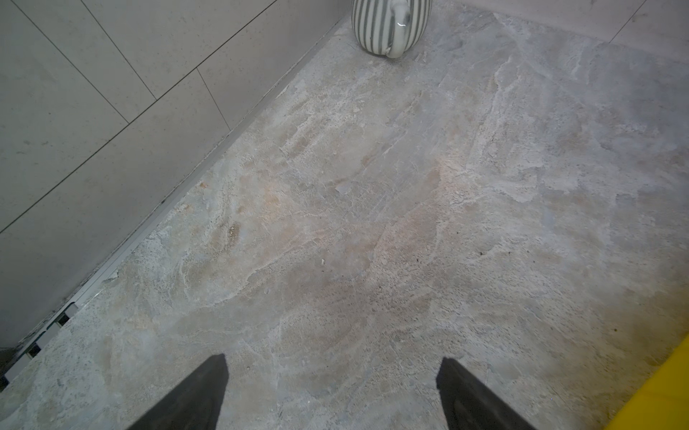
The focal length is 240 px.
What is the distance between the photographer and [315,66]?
1.078 feet

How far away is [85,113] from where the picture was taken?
212 mm

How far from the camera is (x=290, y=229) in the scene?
0.770 ft

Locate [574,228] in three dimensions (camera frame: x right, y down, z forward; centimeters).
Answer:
(21.8, 0.6, 22.1)

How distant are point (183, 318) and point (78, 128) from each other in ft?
0.598

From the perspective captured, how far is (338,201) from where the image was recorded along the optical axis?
244 mm

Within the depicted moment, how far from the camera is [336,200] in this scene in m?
0.245

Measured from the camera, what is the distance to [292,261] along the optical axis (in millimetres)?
222

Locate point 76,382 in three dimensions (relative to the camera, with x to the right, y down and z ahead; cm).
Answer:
(-20.8, 12.0, 19.1)

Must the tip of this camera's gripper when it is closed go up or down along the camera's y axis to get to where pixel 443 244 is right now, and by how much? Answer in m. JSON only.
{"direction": "up", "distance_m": 0.030}

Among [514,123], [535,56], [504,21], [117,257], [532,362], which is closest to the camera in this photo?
[532,362]

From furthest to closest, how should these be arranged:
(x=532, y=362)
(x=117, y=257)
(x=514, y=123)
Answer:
1. (x=514, y=123)
2. (x=117, y=257)
3. (x=532, y=362)

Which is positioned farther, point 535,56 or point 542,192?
point 535,56

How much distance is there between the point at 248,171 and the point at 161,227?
0.329 ft

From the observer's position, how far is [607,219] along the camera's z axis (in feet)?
0.731

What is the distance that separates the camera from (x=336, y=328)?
0.650 ft

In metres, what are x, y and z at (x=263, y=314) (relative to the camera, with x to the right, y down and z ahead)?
(-0.063, 0.074, 0.205)

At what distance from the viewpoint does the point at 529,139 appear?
26.3 cm

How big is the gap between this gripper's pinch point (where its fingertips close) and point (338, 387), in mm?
110

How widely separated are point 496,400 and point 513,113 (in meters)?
0.307

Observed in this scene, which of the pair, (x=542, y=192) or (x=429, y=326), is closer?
(x=429, y=326)

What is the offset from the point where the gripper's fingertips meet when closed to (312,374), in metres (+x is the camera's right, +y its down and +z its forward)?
(-0.019, 0.060, 0.092)

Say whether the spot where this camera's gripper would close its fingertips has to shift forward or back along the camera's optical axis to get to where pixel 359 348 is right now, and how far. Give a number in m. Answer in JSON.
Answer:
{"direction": "forward", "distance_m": 0.097}

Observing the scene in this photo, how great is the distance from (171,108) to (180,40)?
6.3cm

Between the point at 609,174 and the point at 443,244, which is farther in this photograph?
the point at 609,174

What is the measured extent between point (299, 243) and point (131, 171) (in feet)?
0.641

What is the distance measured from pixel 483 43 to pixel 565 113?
140 mm
